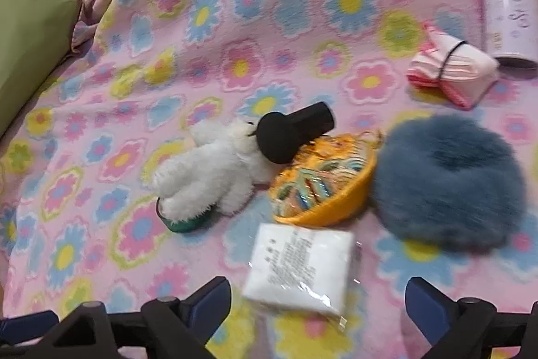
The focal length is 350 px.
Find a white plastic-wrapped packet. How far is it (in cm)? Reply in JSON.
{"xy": [300, 268], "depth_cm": 18.9}
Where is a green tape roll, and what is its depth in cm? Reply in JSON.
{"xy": [188, 223], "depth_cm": 26.4}
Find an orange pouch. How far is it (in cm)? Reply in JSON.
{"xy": [326, 189], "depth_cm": 21.2}
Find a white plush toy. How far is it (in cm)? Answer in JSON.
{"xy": [210, 175], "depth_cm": 25.0}
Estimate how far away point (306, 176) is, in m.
0.22
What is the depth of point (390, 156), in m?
0.22
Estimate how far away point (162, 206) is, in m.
0.24
